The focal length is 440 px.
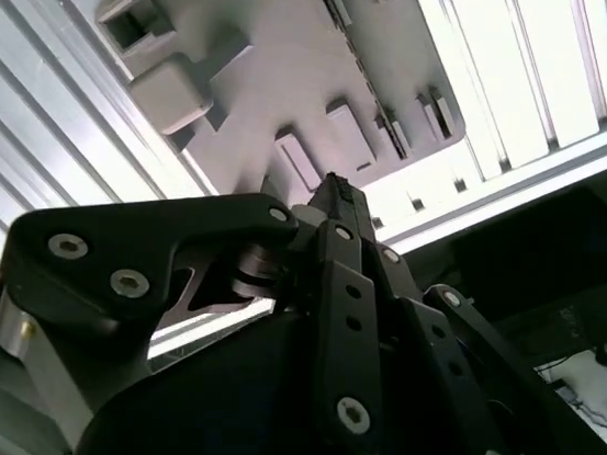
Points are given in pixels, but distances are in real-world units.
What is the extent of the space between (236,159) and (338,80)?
0.347 feet

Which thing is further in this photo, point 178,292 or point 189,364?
point 178,292

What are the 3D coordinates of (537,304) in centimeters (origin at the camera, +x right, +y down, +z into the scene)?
(56.6, 18.6, 103.9)

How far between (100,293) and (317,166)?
302 mm

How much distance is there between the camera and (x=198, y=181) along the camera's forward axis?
0.386 m

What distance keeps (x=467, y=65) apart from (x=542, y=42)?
5.4 cm

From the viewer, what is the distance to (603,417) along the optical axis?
165.8 centimetres

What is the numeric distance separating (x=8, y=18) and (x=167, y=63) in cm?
22.0

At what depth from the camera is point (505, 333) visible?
3.517 ft

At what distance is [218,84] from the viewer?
334mm

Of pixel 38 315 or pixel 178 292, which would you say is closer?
pixel 38 315

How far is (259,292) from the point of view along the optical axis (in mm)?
115

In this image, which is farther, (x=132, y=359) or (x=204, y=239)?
(x=204, y=239)

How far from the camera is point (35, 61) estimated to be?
0.338 metres

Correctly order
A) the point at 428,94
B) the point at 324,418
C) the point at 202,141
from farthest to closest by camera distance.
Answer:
the point at 202,141
the point at 428,94
the point at 324,418

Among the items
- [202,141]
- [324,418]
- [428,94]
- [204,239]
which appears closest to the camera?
[324,418]

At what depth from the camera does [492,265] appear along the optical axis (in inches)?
47.76

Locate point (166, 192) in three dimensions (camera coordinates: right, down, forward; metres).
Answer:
(-0.124, -0.032, 0.395)

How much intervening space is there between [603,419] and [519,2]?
1.929 metres

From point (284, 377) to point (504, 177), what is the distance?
1.150 ft

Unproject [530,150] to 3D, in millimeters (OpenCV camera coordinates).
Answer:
(189, -64, 357)

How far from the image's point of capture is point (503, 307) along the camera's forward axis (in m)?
1.094

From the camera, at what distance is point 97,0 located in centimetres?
31.4
